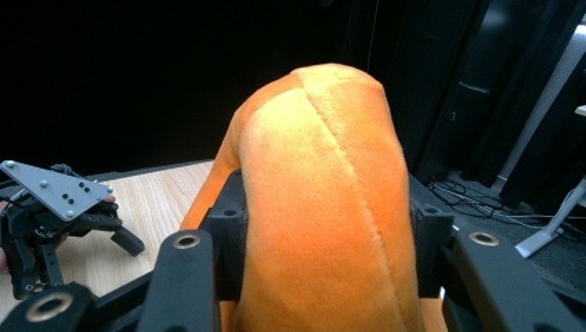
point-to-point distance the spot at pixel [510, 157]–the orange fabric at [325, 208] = 2.24 meters
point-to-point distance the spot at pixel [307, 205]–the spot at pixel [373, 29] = 1.56 meters
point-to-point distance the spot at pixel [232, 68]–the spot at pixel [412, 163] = 1.06 meters
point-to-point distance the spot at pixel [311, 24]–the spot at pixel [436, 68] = 0.62 meters
